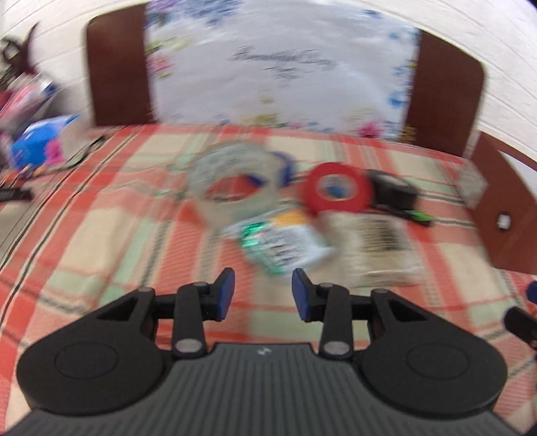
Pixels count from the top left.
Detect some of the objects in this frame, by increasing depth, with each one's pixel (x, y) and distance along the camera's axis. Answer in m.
clear plastic packet: [374, 250]; 0.182 m
clear plastic packet: [282, 240]; 0.187 m
black tape roll: [394, 192]; 0.242 m
red tape roll: [332, 186]; 0.245 m
clear tape roll: [218, 161]; 0.249 m
blue tape roll: [287, 174]; 0.271 m
white floral cloth: [336, 67]; 0.349 m

